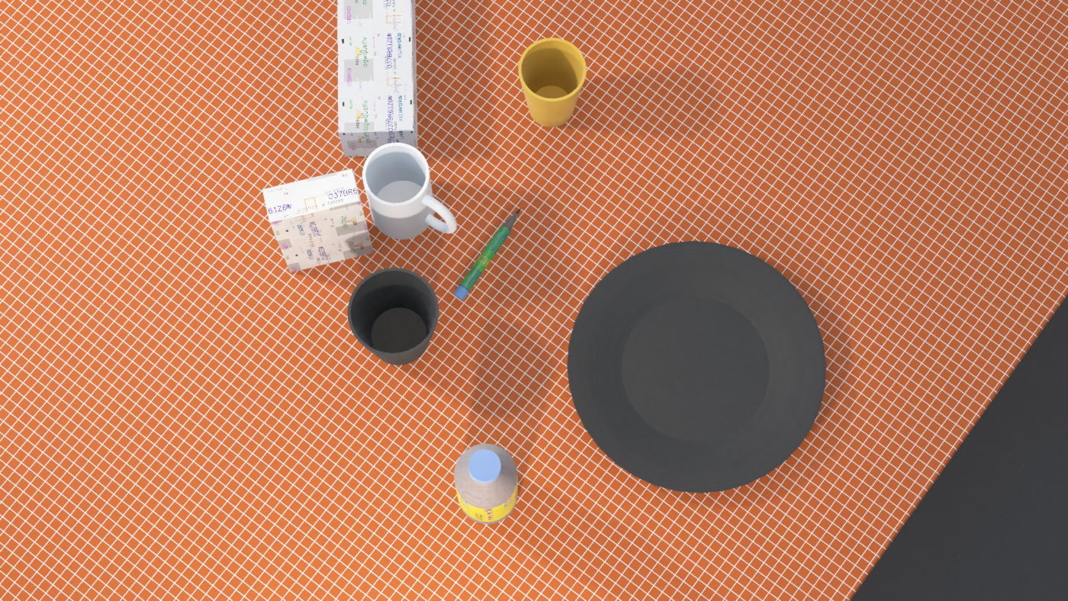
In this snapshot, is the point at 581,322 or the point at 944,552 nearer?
the point at 581,322

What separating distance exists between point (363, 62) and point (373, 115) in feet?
0.19

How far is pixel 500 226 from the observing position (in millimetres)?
2040

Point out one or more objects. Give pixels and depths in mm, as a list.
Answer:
- mug (400, 184): 2057 mm
- box (318, 220): 1899 mm

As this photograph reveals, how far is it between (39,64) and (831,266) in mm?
856

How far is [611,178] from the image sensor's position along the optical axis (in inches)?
81.26

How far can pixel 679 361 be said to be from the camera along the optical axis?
200.8 cm

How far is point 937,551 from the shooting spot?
285.8cm

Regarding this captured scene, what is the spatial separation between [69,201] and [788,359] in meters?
0.76

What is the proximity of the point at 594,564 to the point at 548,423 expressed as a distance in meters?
0.15

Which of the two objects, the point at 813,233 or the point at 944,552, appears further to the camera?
the point at 944,552

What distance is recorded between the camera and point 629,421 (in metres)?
1.99

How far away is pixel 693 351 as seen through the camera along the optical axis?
201.1 centimetres

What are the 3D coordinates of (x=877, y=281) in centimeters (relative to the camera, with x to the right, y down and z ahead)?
(35.2, -1.9, 203.5)

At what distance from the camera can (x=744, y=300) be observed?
202.2cm

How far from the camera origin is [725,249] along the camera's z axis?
2023 millimetres

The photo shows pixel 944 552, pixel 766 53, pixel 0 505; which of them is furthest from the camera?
pixel 944 552

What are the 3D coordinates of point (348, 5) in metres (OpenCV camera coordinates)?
(-0.190, -0.302, 2.034)
